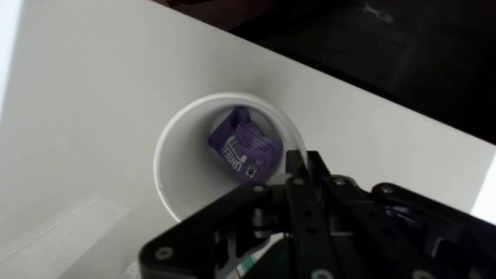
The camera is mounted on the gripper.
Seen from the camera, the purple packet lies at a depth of 23.1 cm.
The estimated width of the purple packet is 4.0 cm.
